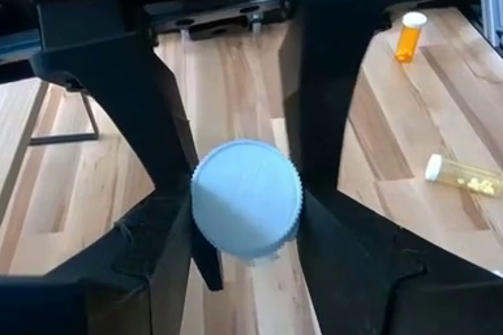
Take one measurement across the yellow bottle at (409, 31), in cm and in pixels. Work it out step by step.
Actual size ≈ 6.1 cm
Edge pixels: (399, 60), (417, 13)
Apparent size = √((417 - 399)² + (60 - 13)²) = 50 px
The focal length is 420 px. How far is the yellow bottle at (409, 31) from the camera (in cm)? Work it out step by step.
Distance from the camera = focal length · actual size / apparent size = 420 · 6.1 / 50 = 51.2 cm
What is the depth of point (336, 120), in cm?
12.0
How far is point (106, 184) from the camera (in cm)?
44.9
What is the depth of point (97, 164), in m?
0.470
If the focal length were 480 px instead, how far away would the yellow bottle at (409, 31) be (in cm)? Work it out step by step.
Distance from the camera = focal length · actual size / apparent size = 480 · 6.1 / 50 = 58.6 cm
